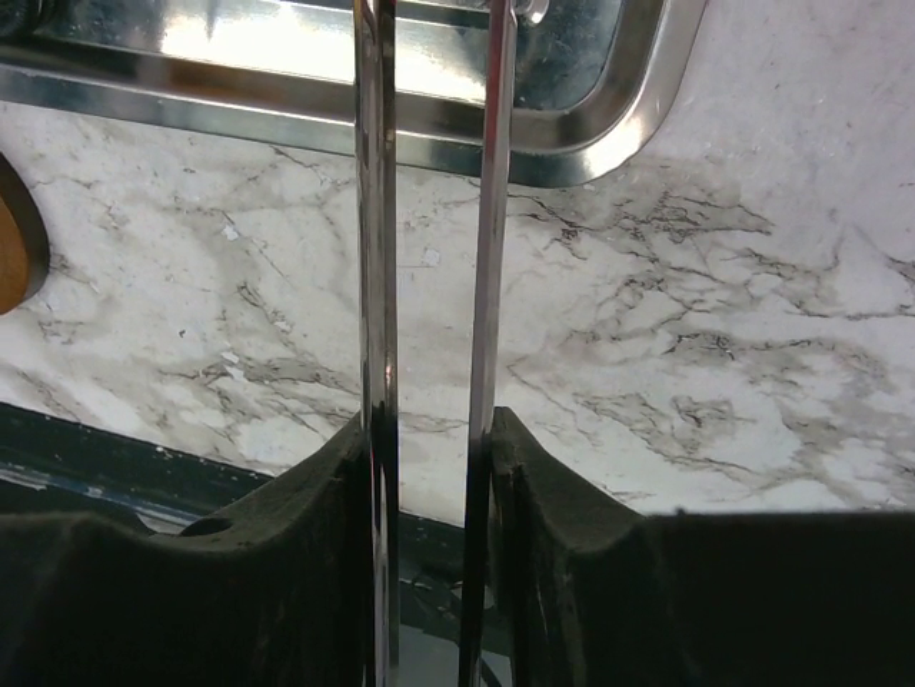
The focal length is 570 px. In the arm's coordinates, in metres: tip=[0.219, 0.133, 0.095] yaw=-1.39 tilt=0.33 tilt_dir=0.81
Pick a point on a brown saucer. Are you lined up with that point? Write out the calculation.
Brown saucer: at (23, 236)
Spot straight below the gripper: (481, 270)
Gap right in the picture ≈ -0.189 m
Gap up in the picture ≈ 0.004 m
Picture right, in the arm's axes = (cos(yaw), sin(yaw)) = (cos(-1.39), sin(-1.39)) = (0.180, -0.984)
Picture up, in the arm's axes = (-sin(yaw), cos(yaw)) = (0.984, 0.180)
Move = gap right × picture right + gap up × picture up = -0.189 × (0.180, -0.984) + 0.004 × (0.984, 0.180) = (-0.030, 0.187) m
New position = tip + move = (0.219, 0.133) + (-0.030, 0.187) = (0.189, 0.320) m
Distance to move = √((-0.030)² + 0.187²) = 0.189 m
Lined up (within 0.02 m)? 0.189 ≥ 0.02, so no
